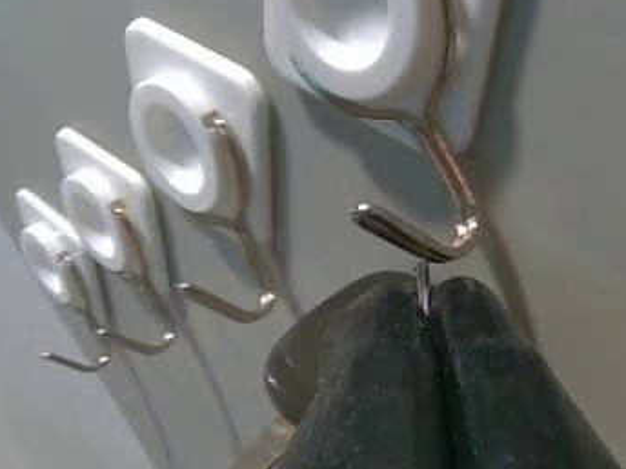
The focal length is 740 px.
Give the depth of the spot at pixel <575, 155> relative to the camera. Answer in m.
0.099 meters
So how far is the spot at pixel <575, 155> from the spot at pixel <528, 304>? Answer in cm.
2.8 centimeters
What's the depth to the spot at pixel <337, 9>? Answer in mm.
111 millimeters
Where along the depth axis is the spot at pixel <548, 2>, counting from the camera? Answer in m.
0.093 meters
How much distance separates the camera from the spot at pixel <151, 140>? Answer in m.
0.168 meters
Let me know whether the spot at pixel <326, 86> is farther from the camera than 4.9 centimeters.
Yes
